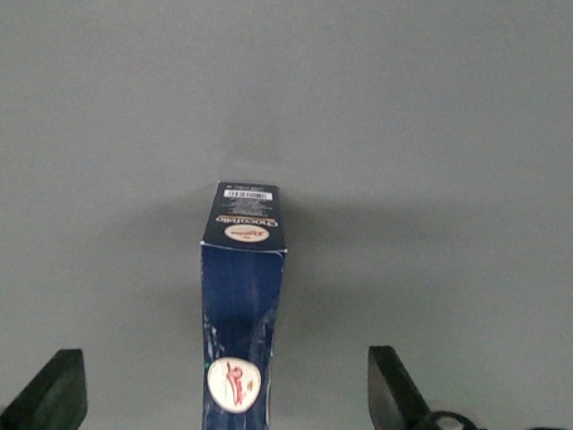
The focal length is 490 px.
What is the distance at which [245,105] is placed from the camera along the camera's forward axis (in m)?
0.27

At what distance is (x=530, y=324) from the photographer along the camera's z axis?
34.0cm

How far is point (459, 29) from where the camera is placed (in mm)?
272

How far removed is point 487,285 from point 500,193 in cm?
6.2

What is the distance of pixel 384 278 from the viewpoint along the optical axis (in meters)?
0.32

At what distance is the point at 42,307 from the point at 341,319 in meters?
0.20

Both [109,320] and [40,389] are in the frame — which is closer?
[40,389]

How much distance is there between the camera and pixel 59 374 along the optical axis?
0.424ft

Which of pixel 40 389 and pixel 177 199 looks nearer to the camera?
pixel 40 389

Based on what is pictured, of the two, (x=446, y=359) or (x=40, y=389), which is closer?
(x=40, y=389)

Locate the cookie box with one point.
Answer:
(242, 298)

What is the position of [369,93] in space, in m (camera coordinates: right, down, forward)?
(0.047, -0.070, 0.279)

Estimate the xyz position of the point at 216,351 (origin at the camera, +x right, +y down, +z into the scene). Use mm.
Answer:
(-23, 45, 161)

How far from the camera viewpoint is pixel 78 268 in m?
0.30

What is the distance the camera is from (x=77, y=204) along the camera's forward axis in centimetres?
28.7

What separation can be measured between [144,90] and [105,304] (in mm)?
139

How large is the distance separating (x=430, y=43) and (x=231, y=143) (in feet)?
0.41

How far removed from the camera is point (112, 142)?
0.28 metres
